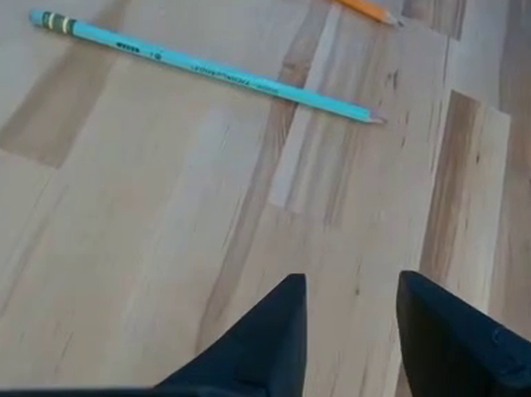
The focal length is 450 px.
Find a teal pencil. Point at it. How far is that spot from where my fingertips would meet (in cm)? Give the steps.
Where the fingertips would meet: at (349, 291), depth ≈ 10.9 cm
Teal pencil: at (50, 20), depth ≈ 21.6 cm
Ahead = object depth - fingertip depth = 21.6 - 10.9 = 10.7 cm
Right of the fingertips ≈ -13.4 cm
Down from the fingertips ≈ -11.2 cm
Straight-line distance = √(ahead² + right² + down²) = √(10.7² + (-13.4)² + (-11.2)²) = 20.5 cm
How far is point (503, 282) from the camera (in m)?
0.248
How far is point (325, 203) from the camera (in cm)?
23.2
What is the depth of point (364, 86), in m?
0.260
